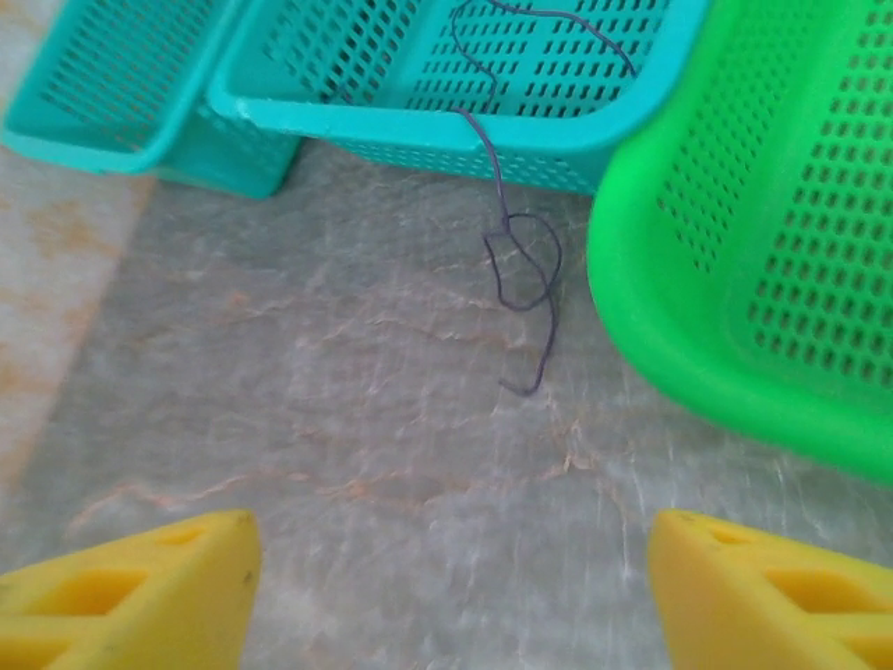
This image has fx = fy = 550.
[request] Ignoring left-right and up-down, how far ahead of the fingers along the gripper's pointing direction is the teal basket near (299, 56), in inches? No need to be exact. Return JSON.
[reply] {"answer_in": 12}
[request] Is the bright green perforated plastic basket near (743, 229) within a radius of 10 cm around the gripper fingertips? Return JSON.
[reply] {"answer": false}
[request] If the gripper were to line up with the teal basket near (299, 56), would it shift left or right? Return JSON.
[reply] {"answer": "left"}
